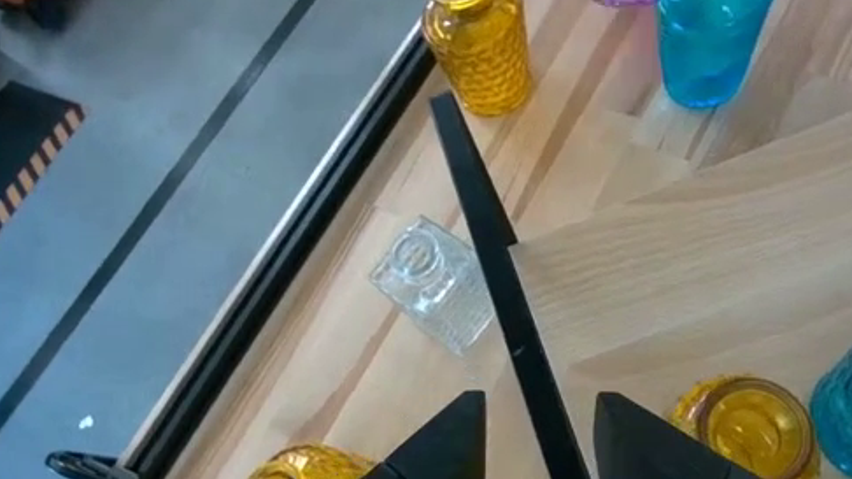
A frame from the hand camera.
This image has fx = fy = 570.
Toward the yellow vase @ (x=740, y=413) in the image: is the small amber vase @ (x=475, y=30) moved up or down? down
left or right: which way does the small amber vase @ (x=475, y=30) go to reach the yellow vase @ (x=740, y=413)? right
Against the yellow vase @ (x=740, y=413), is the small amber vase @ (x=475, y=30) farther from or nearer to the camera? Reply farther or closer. farther
